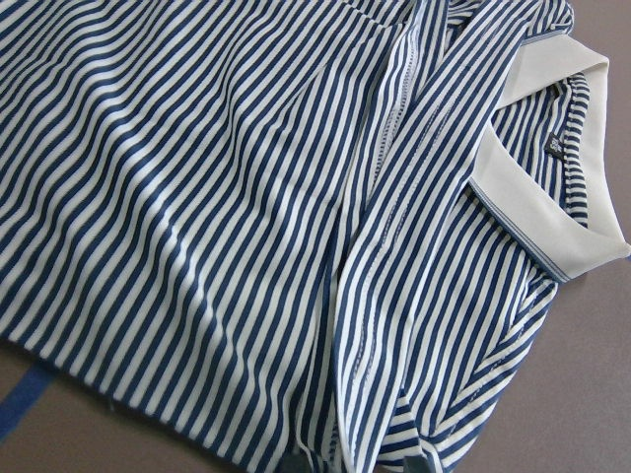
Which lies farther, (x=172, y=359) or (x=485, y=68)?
(x=485, y=68)

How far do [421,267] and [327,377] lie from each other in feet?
0.230

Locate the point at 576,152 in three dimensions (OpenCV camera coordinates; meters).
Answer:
(0.163, -0.052, 0.286)

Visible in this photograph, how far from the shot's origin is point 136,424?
6.61 inches

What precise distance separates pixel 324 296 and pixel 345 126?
9.5 centimetres

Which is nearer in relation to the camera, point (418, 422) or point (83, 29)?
point (418, 422)

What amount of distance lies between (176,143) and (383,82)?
0.120m

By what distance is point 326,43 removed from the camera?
26.7 cm

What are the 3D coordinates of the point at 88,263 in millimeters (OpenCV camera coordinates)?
(-90, 11, 180)

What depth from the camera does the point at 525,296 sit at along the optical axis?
0.775 feet

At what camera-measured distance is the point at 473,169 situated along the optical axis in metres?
0.252

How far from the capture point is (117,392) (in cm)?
16.9

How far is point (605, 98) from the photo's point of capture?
31.1 cm

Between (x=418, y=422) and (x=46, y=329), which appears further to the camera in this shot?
(x=418, y=422)

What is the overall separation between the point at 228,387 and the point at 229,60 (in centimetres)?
16.7

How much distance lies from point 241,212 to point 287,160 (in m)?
0.037

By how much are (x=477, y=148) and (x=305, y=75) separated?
10.4 cm

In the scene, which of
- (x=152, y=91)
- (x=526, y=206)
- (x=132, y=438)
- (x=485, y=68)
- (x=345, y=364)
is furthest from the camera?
(x=485, y=68)

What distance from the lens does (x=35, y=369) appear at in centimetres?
16.6

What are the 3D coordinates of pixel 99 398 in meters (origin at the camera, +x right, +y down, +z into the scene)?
(-0.080, 0.060, 0.168)

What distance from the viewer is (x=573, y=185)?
270 millimetres

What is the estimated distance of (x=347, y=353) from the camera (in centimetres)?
19.0

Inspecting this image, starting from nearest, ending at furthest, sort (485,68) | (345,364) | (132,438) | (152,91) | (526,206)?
(132,438)
(345,364)
(152,91)
(526,206)
(485,68)
